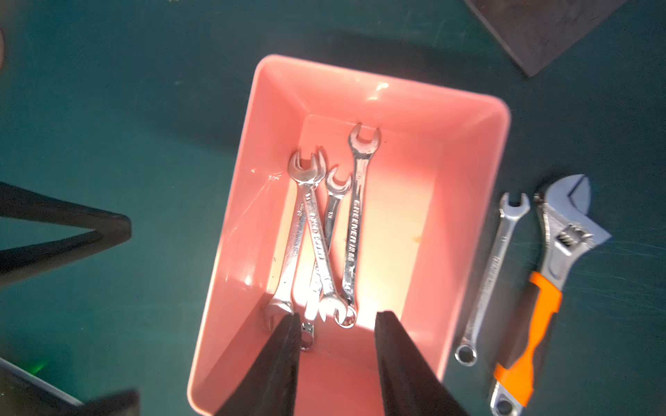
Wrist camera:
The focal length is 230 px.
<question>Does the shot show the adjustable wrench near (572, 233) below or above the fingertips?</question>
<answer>above</answer>
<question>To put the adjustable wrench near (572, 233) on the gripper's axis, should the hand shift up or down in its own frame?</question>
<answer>down</answer>
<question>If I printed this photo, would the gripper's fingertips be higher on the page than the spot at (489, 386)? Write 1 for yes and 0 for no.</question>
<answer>1</answer>
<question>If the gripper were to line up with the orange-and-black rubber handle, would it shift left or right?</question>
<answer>right</answer>
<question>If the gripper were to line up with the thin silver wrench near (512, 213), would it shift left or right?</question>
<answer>right</answer>
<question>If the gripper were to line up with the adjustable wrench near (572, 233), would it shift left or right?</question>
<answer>right</answer>
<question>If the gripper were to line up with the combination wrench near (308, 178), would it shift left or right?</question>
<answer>left</answer>
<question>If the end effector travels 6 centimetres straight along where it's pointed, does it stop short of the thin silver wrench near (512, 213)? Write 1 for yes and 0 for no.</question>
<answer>1</answer>
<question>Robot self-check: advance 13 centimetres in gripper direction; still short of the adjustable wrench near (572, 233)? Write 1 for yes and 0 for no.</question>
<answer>0</answer>
